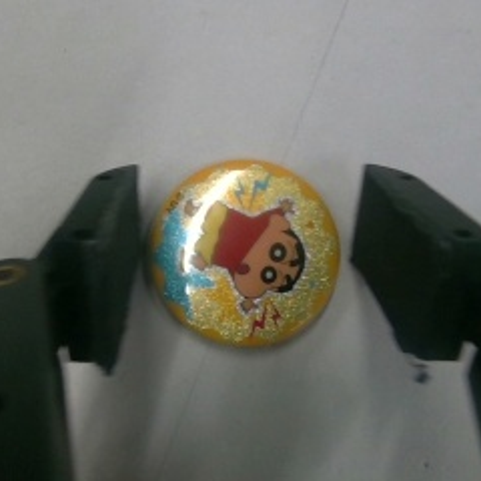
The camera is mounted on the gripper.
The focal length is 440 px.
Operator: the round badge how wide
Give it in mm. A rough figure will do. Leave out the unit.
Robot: 43
